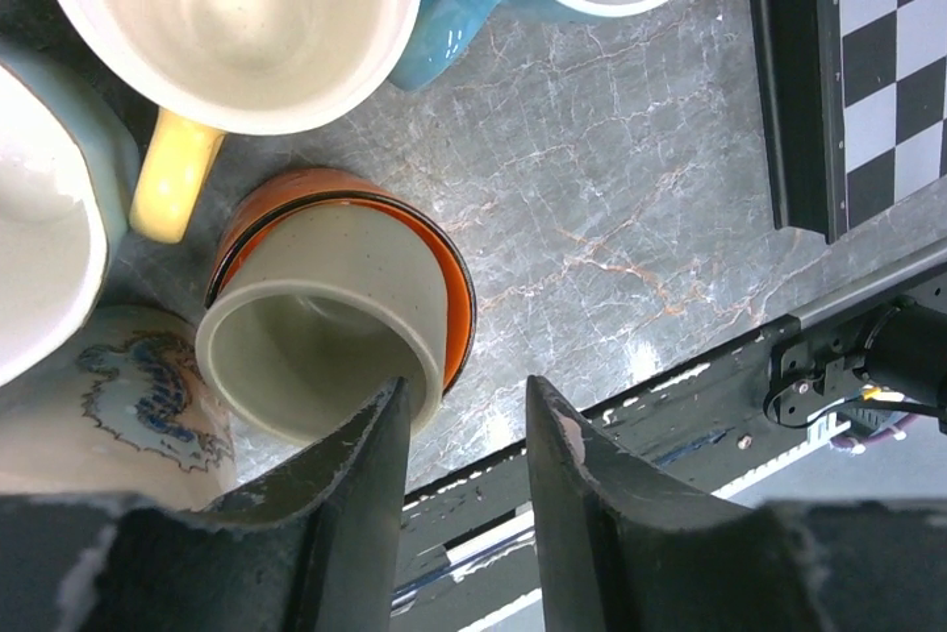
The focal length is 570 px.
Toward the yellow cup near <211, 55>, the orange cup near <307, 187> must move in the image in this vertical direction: up.
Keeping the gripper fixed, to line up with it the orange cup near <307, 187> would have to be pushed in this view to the right.
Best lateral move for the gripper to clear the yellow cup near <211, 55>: right.
